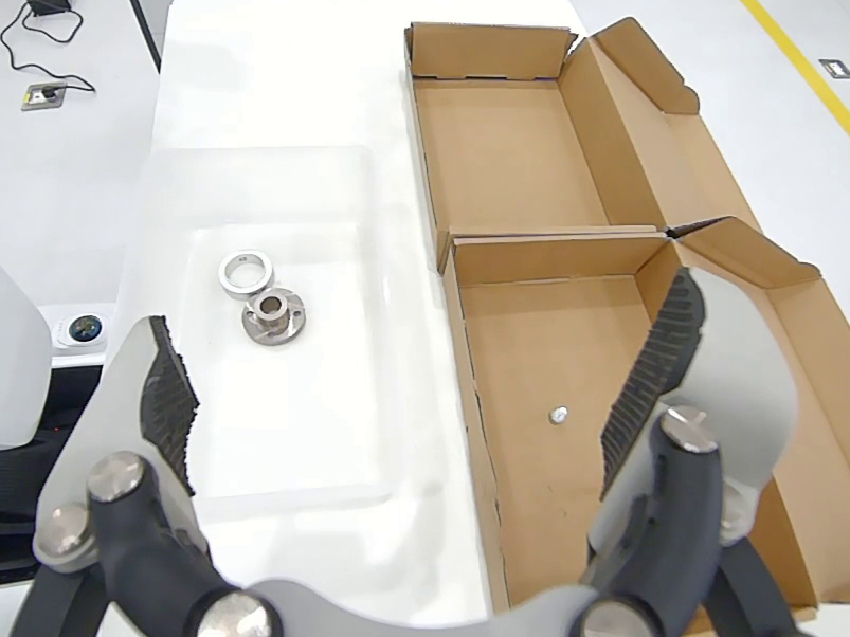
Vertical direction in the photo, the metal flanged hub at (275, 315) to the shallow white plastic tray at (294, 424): down.
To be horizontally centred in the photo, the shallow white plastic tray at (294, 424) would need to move right.
